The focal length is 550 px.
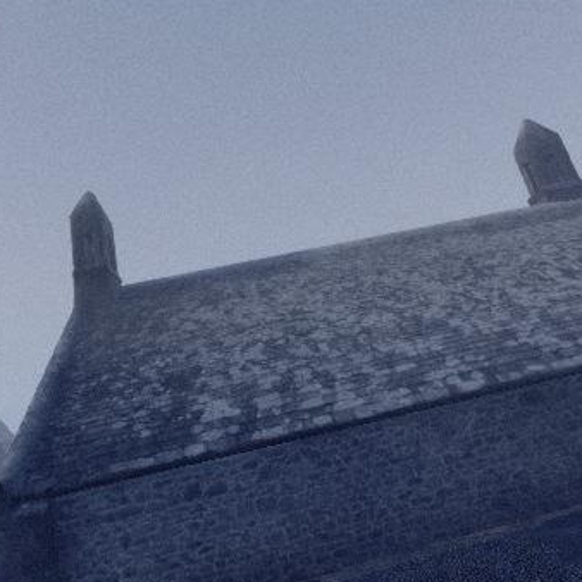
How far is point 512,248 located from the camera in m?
19.8

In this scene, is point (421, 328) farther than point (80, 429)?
Yes

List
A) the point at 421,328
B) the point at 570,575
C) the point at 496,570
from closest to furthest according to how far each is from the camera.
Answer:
the point at 570,575 → the point at 496,570 → the point at 421,328

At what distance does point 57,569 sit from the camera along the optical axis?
42.0 ft

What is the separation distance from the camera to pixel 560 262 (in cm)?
1851

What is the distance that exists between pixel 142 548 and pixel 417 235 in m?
14.3

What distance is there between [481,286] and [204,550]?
10873 mm

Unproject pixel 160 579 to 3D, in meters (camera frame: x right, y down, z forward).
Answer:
(-2.81, 6.04, 12.87)

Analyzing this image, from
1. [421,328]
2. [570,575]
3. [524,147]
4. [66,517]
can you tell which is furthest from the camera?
[524,147]

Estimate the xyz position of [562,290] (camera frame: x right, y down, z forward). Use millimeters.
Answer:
(8172, -133, 16993)

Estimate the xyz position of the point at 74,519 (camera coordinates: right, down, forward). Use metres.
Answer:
(-4.81, 4.93, 13.05)

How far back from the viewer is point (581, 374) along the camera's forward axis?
1432 centimetres

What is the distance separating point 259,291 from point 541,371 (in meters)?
9.07

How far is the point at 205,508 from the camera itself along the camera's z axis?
13218 millimetres

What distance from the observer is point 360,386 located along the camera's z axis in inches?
572

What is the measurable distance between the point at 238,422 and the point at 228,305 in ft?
17.8

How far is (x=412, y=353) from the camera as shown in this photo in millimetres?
15357

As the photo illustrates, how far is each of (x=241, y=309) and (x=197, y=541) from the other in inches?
284

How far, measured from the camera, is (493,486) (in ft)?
44.6

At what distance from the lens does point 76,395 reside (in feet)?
51.4

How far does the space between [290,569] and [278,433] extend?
2.74 metres

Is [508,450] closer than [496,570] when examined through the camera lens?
No

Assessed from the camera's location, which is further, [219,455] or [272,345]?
[272,345]
